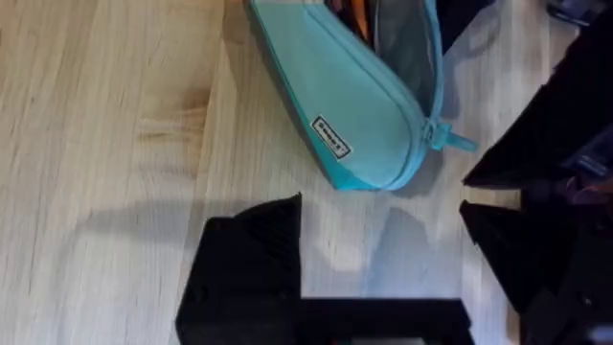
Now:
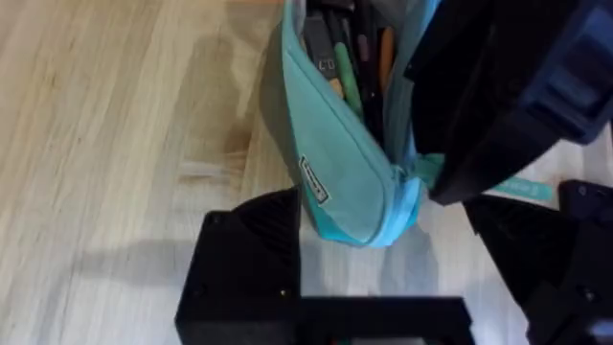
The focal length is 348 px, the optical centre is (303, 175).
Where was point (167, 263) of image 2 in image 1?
[129, 218]
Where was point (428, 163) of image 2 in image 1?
moved
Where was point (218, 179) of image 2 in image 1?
[178, 137]
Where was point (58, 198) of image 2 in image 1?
[17, 158]
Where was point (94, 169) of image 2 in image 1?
[50, 128]
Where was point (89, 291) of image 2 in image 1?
[55, 247]
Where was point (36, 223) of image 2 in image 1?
out of view
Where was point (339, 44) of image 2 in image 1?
out of view
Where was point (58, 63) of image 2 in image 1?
[3, 18]
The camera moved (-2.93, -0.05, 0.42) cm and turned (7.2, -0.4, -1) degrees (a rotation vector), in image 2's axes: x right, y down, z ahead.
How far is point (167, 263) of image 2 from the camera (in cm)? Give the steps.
Match in image 1: (129, 218)
Lens distortion: small
With the camera's turn undone = (129, 218) rotated by (-7.2, 0.4, 1) degrees = (127, 260)
Disparity in x = 127 - 167 = -40 px
Pixels from centre = 127 - 303 = -176 px
Depth = (focal length * move right - pixels from centre * move ahead) / disparity = (348 * (-2.93) - (-176) * 0.42) / (-40) = (-1019.64 - (-73.92)) / (-40) = -945.72 / (-40) = 23.6 cm
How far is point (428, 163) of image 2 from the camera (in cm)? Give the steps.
Match in image 1: it moved, so can't triangulate
Depth by eye ≈ 17.5 cm
